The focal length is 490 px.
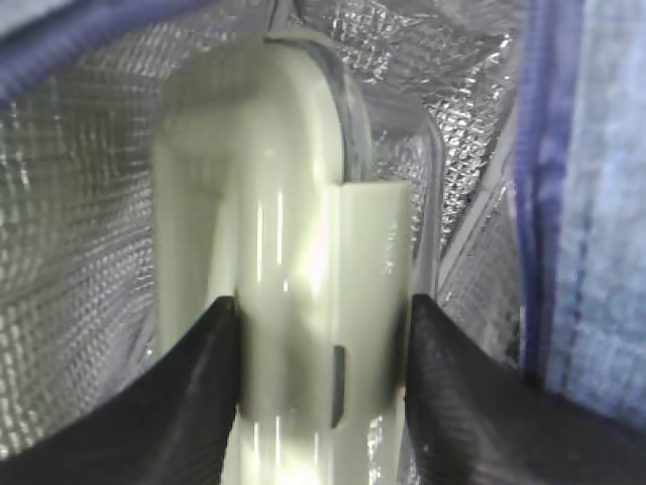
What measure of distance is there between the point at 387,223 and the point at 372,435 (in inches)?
1.74

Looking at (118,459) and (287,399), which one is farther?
(287,399)

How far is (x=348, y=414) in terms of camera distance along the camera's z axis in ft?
0.319

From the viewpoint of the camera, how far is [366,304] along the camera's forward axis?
0.094 meters

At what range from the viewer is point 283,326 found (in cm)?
9.7

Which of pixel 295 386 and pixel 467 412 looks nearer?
pixel 467 412

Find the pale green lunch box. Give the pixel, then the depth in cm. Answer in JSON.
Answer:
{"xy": [293, 202], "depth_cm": 9.1}

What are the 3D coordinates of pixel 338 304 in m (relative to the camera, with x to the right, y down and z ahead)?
(0.002, 0.015, 0.091)

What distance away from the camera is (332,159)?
0.295ft

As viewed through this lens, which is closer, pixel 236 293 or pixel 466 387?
pixel 466 387

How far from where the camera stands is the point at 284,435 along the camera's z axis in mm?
101

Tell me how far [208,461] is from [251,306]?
2.9 cm

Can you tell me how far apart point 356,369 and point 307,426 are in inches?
0.61

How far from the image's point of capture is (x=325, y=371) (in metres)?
0.094

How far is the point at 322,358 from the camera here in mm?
94

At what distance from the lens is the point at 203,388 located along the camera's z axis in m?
0.082

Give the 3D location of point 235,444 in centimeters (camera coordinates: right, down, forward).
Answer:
(-2.0, 4.9, 11.2)
